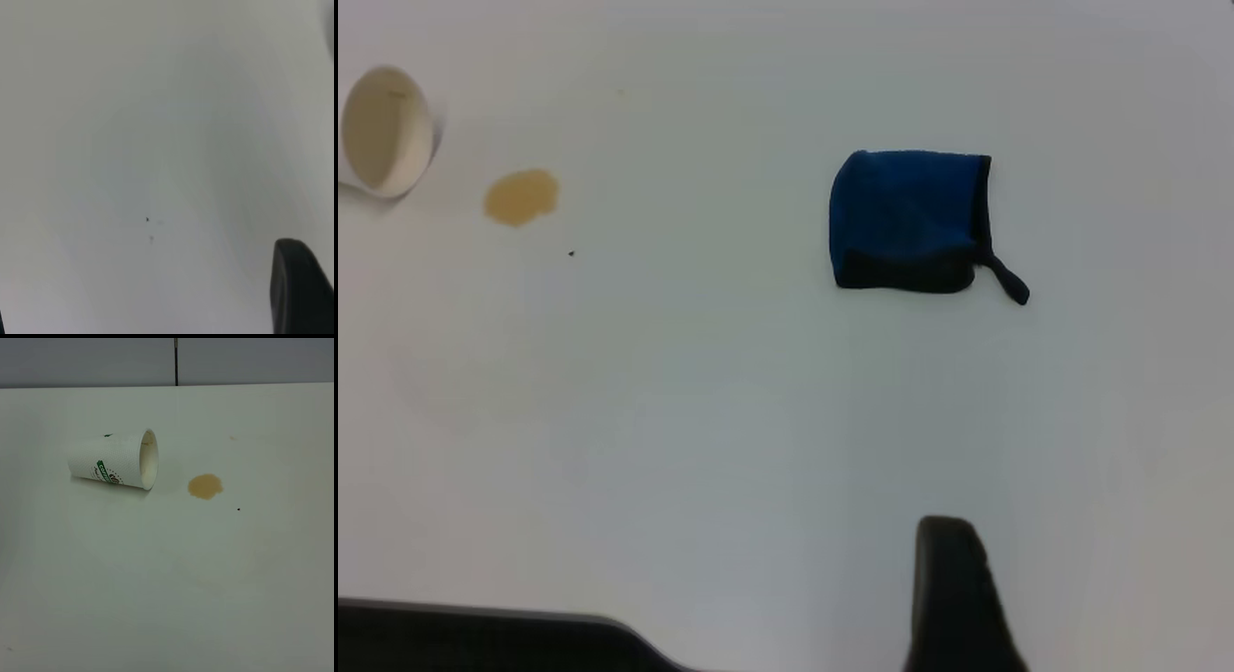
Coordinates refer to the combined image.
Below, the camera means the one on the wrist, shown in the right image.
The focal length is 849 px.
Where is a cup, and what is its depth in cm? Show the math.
Pixel: (388, 129)
Edges: (368, 192), (407, 73)
Apparent size = √((407 − 368)² + (192 − 73)²) = 125 px
Actual size ≈ 8.7 cm
Depth = focal length × actual size ÷ apparent size = 849 × 8.7 ÷ 125 = 59.1 cm
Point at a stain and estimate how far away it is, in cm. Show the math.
Pixel: (522, 196)
Edges: (486, 213), (557, 181)
Apparent size = √((557 − 486)² + (213 − 181)²) = 78 px
Actual size ≈ 5.6 cm
Depth = focal length × actual size ÷ apparent size = 849 × 5.6 ÷ 78 = 61.0 cm
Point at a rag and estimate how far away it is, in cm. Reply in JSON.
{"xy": [911, 218], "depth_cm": 60.9}
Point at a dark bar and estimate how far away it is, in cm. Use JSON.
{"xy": [480, 637], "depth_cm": 46.2}
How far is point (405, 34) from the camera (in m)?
0.72
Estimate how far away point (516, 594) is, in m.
0.48
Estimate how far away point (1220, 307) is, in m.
0.58
